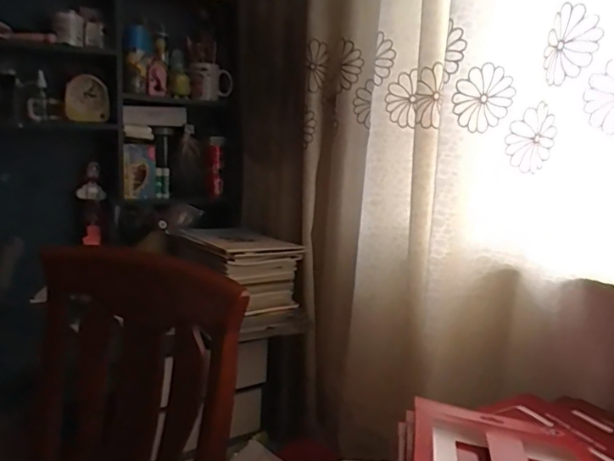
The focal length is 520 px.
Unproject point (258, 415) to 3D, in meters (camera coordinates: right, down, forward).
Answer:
(-0.126, 0.478, 1.339)

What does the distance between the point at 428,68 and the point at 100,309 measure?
0.777 m

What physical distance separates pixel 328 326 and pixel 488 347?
1.480 ft

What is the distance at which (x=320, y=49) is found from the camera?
46.97 inches

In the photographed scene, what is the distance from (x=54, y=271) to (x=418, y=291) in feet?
2.319

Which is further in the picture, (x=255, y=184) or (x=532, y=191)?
(x=255, y=184)

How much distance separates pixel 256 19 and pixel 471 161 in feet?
2.301

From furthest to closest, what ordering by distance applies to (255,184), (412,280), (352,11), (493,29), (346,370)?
1. (255,184)
2. (346,370)
3. (352,11)
4. (412,280)
5. (493,29)

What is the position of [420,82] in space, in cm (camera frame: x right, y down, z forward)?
(20.6, -27.0, 94.6)

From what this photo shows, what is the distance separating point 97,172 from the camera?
133.2 centimetres

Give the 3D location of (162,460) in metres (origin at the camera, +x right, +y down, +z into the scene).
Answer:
(-0.252, 0.401, 0.903)

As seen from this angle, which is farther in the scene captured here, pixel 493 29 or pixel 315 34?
pixel 315 34

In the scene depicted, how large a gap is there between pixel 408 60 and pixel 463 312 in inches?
19.70

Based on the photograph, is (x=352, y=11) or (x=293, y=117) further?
(x=293, y=117)

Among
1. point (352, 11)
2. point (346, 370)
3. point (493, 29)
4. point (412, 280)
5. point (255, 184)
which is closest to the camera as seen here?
point (493, 29)

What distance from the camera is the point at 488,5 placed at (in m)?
0.823

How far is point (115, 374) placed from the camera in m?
1.066

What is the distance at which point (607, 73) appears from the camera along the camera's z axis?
740mm

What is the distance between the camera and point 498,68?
0.862 meters

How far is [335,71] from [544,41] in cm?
49.5

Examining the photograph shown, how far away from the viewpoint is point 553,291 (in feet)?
2.728

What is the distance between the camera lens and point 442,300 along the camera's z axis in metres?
0.951

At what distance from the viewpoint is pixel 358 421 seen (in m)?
1.270
